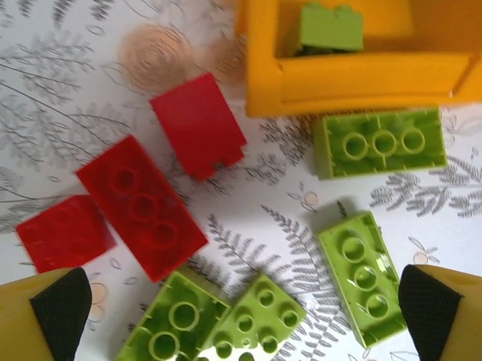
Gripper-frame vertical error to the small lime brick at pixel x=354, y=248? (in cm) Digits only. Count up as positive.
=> -4.2
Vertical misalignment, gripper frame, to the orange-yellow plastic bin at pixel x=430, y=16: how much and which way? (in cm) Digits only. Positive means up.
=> 6.9
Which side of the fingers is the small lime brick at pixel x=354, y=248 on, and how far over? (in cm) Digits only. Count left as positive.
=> -6.0
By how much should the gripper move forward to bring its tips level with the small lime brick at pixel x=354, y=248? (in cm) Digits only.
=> 6.4
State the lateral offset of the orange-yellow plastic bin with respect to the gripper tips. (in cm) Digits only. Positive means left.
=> -10.6
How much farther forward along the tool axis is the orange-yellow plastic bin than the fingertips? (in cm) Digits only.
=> 12.7
